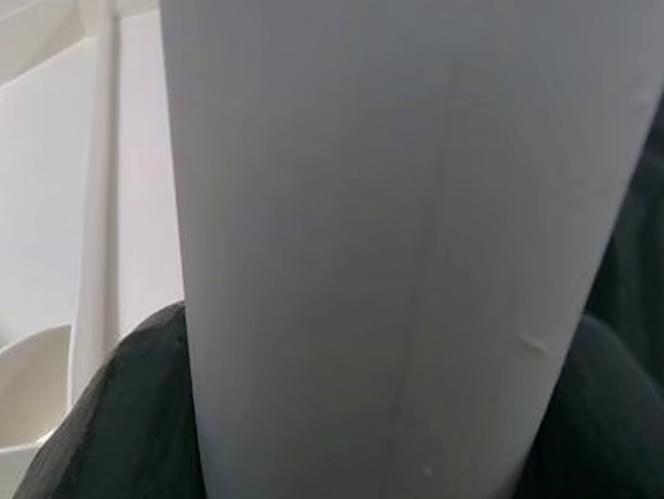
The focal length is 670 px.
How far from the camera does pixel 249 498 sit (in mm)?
64

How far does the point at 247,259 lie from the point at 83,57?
0.313 meters

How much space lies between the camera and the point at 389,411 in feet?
0.184

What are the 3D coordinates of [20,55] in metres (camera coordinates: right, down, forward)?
(-0.158, -0.099, 0.328)

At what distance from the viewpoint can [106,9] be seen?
0.348 metres

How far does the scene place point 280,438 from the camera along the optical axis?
0.059 meters

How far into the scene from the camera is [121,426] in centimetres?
5.9

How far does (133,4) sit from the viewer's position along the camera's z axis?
13.79 inches

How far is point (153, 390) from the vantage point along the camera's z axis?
0.062 meters

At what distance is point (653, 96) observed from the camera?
5.5cm

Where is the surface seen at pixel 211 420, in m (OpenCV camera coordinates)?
(-0.011, 0.016, 0.063)

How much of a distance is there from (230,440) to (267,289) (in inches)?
0.67

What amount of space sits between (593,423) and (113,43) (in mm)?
313

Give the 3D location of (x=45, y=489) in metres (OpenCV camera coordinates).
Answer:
(-0.025, 0.021, 0.056)

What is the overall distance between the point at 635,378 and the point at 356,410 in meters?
0.026

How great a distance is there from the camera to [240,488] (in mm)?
64

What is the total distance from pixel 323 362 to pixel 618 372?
2.8 cm
